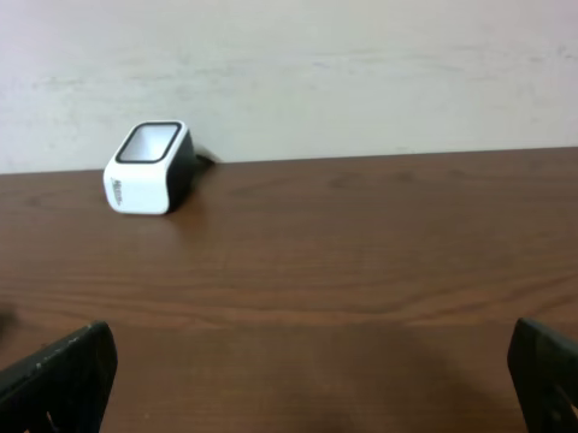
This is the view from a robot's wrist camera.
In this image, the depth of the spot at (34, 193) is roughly 59.5 centimetres.
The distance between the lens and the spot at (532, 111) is 53.7 centimetres.
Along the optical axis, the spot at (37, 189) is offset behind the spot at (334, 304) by 27.4 centimetres.
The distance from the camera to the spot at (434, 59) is 51.6 centimetres.
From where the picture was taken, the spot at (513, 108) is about 53.7 centimetres away.
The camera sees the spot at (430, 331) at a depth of 29.8 centimetres.
